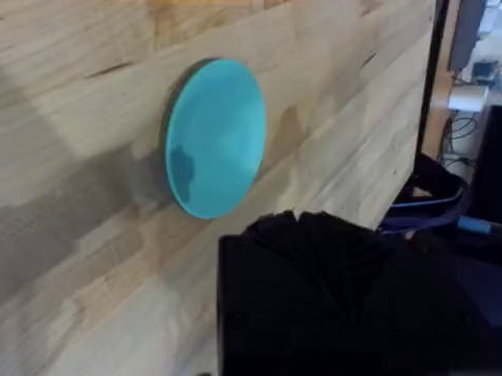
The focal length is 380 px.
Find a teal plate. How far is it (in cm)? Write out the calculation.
Location: (215, 137)
Endpoints: (215, 60), (215, 217)
Span in pixels = 217 - 60 = 157 px
True span ~ 11.4 cm
Distance = focal length * true span / span in pixels = 380 * 11.4 / 157 = 27.6 cm
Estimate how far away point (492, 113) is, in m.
1.940
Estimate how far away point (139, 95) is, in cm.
22.0
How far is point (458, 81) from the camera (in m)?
2.005
